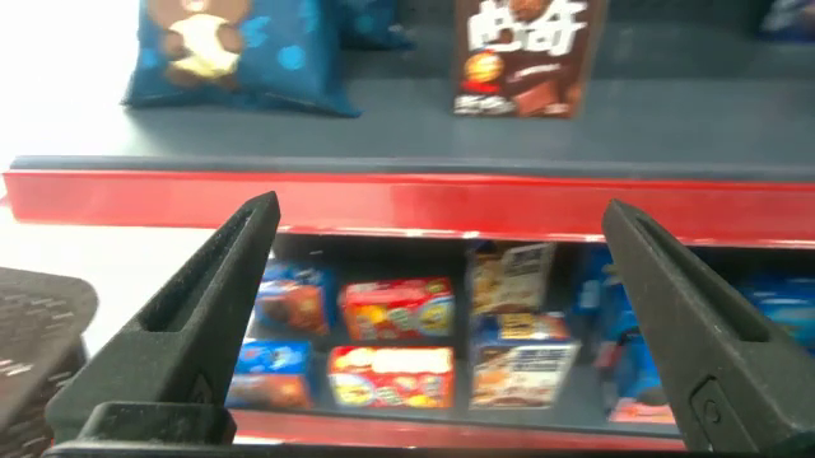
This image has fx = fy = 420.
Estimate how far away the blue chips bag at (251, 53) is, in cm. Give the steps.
True size ≈ 14.8 cm
Opposite edges: (140, 49), (338, 57)
Size in the image = sqrt((338 - 140)^2 + (57 - 49)^2) = 198 px
Distance = focal length * true size / size in the image = 420 * 14.8 / 198 = 31.4 cm
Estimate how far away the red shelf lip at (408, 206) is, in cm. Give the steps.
True size ≈ 4.2 cm
Opposite edges: (408, 235), (410, 174)
Size in the image = sqrt((410 - 408)^2 + (235 - 174)^2) = 61 px
Distance = focal length * true size / size in the image = 420 * 4.2 / 61 = 28.9 cm
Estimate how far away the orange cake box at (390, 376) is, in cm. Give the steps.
True size ≈ 15.9 cm
Opposite edges: (329, 376), (453, 378)
Size in the image = sqrt((453 - 329)^2 + (378 - 376)^2) = 124 px
Distance = focal length * true size / size in the image = 420 * 15.9 / 124 = 53.9 cm
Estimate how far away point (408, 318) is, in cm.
62.8
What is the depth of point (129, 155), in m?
0.304
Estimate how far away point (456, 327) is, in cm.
65.5
